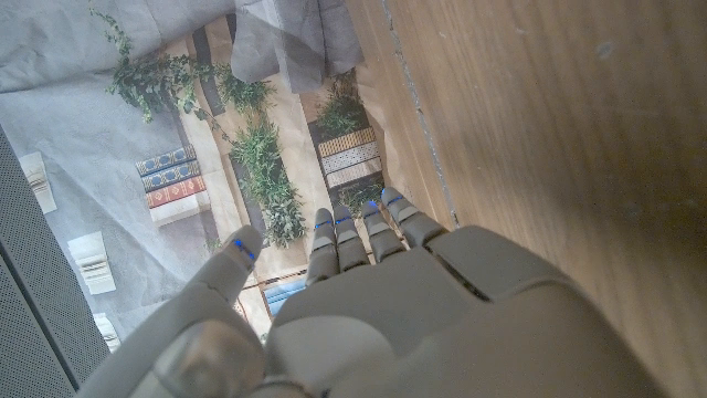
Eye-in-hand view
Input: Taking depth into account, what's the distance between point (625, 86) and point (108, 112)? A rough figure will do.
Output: 77 centimetres.
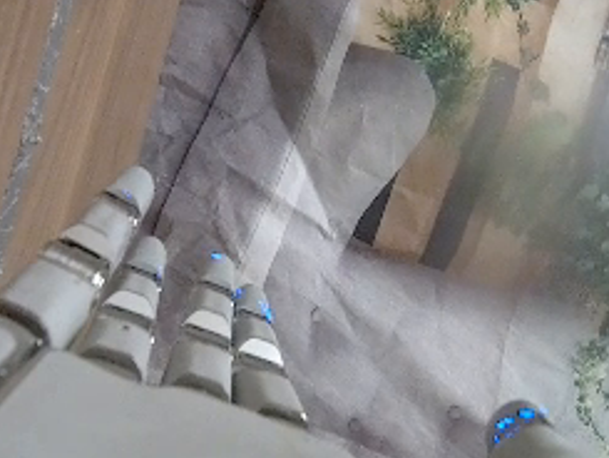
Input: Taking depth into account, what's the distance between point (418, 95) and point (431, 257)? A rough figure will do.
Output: 14 centimetres.
